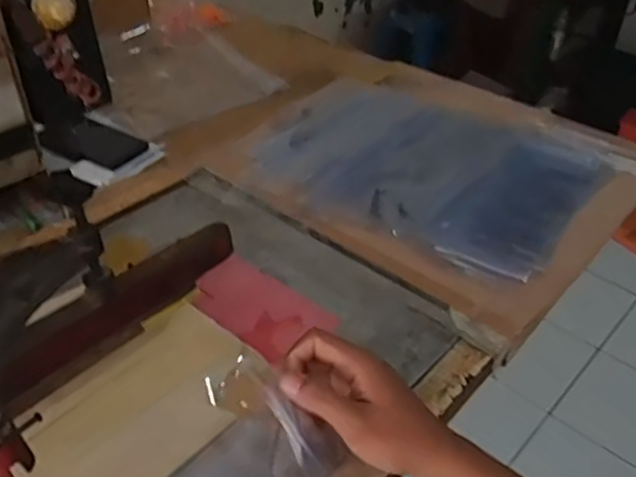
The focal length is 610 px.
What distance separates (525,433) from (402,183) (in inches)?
42.34

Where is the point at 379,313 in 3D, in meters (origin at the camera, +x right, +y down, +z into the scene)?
(0.061, 0.074, 0.605)

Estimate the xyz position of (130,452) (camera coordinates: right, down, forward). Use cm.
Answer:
(-14.6, 16.7, 47.4)

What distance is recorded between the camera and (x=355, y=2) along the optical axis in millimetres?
2727

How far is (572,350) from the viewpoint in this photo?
1.773 metres

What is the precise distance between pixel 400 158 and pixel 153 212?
1.072 feet

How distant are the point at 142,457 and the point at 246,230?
30.4 centimetres

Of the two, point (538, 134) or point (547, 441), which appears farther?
point (547, 441)

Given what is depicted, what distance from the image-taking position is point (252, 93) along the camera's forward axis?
982 mm

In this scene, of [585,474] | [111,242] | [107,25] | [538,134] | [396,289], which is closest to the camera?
[396,289]

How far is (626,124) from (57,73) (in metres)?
2.377

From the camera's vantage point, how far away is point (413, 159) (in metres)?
0.813

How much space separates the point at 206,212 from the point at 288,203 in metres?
0.100

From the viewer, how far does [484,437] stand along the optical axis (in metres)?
1.598

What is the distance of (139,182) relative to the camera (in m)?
0.781

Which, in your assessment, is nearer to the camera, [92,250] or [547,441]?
[92,250]

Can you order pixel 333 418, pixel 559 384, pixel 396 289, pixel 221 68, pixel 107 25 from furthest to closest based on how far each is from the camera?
pixel 559 384
pixel 107 25
pixel 221 68
pixel 396 289
pixel 333 418

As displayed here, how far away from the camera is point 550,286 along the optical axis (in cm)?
62.6

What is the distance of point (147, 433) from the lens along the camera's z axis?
0.486 meters

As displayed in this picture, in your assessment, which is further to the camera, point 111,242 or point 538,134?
point 538,134

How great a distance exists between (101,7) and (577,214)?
109.8 centimetres

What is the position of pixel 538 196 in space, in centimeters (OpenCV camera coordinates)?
(27.2, -5.1, 75.5)

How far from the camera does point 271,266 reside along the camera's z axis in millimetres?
660
